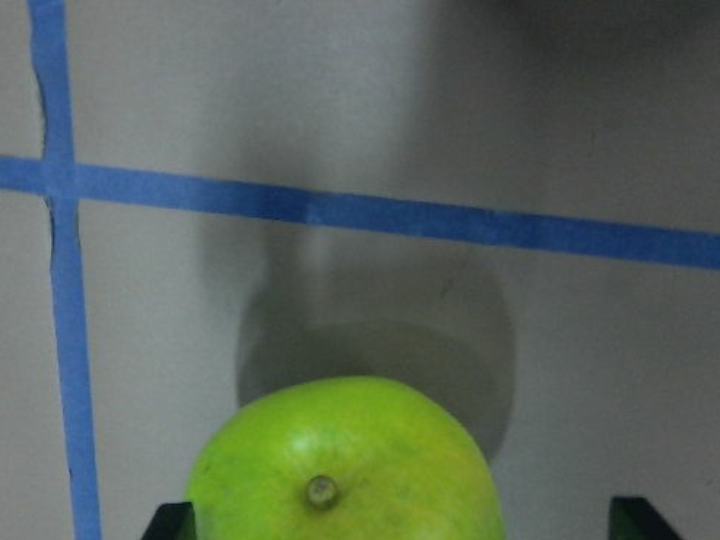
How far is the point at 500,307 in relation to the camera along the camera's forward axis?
189 millimetres

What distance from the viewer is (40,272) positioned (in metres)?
0.196

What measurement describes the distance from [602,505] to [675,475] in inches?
0.93

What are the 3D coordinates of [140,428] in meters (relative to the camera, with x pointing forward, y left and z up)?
(0.215, 0.070, -0.051)

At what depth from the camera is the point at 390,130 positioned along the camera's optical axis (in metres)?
0.173

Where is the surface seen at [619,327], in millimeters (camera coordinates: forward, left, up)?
(188, -72, -16)

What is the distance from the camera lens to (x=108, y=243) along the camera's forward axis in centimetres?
19.2

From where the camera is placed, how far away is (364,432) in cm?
16.1

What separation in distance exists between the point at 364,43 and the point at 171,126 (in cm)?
5.5

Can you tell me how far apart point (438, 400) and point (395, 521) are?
6.0cm

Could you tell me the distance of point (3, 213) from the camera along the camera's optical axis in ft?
0.624

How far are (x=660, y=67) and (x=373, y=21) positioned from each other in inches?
2.73

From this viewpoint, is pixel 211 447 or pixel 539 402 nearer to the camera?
pixel 211 447

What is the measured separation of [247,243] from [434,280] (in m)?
0.053

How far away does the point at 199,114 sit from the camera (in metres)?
0.176

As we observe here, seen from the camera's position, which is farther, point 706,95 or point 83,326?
point 83,326

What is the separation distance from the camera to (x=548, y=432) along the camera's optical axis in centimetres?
20.3

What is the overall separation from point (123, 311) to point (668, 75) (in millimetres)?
159

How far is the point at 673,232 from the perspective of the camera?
177 mm

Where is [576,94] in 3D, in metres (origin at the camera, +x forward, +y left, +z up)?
(0.166, -0.053, 0.043)

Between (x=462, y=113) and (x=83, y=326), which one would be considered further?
(x=83, y=326)
